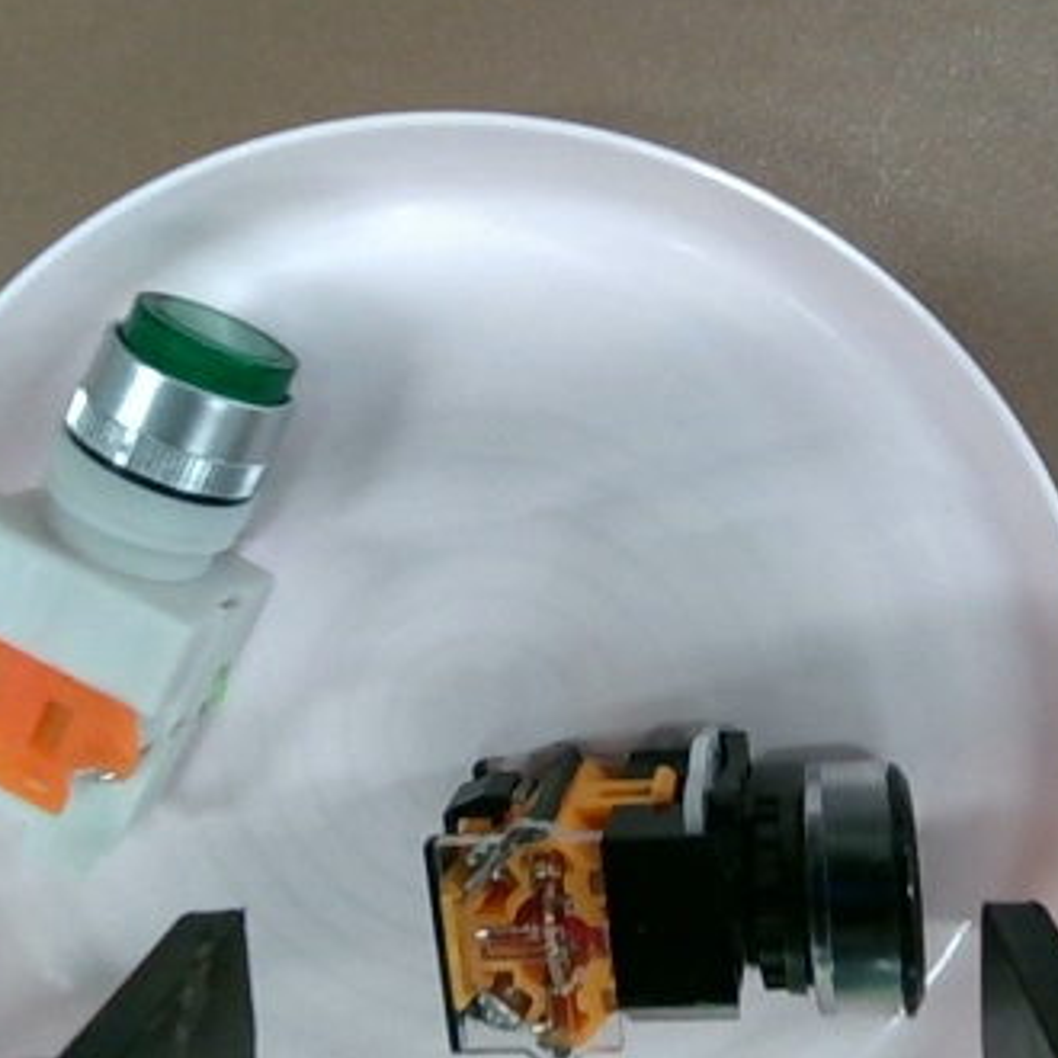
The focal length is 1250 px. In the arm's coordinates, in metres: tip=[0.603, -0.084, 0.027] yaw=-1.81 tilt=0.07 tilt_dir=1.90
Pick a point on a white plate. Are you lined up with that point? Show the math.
White plate: pixel (636, 456)
Going straight down, the gripper lands at: (619, 904)
Offset right in the picture ≈ 0.002 m
Offset up in the picture ≈ 0.059 m
Picture right, in the arm's axes = (cos(yaw), sin(yaw)) = (cos(-1.81), sin(-1.81)) = (-0.237, -0.972)
Picture up, in the arm's axes = (-sin(yaw), cos(yaw)) = (0.972, -0.237)
Move = offset right × picture right + offset up × picture up = 0.002 × (-0.237, -0.972) + 0.059 × (0.972, -0.237) = (0.057, -0.016) m
Target = tip + move = (0.603, -0.084) + (0.057, -0.016) = (0.660, -0.100) m
Length of the move = √(0.057² + (-0.016)²) = 0.059 m
Lined up (within 0.02 m)? 0.059 ≥ 0.02, so no
